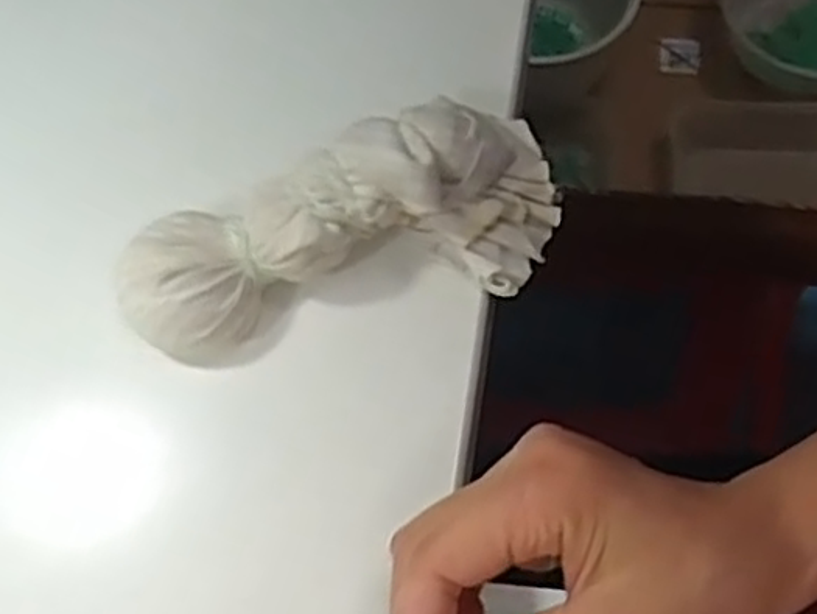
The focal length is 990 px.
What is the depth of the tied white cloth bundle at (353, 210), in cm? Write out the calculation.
Opposite edges: (117, 283), (555, 182)
Actual size ≈ 16.2 cm
Apparent size = √((555 − 117)² + (283 − 182)²) = 449 px
Depth = focal length × actual size ÷ apparent size = 990 × 16.2 ÷ 449 = 35.7 cm
